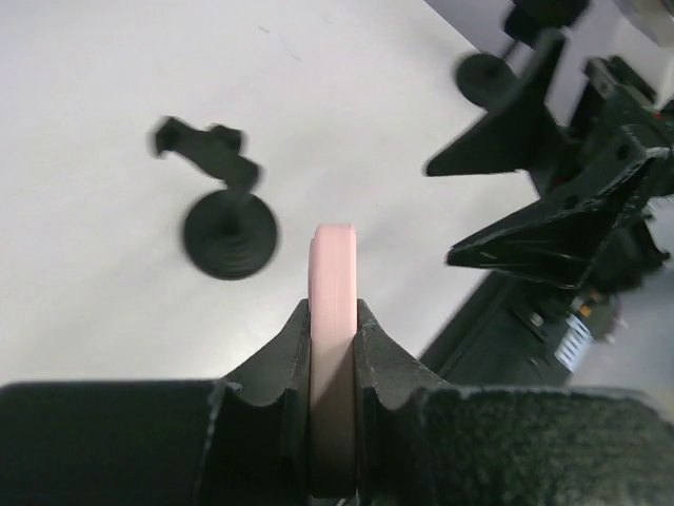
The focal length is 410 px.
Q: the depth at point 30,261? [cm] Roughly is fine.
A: Approx. 42 centimeters.
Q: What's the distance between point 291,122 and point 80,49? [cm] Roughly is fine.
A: Approx. 28 centimeters.
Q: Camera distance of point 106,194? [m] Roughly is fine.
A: Approx. 0.46 meters.
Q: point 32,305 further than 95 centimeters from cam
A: No.
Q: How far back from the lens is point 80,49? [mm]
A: Approx. 515 millimeters.
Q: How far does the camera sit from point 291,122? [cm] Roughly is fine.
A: Approx. 56 centimeters.
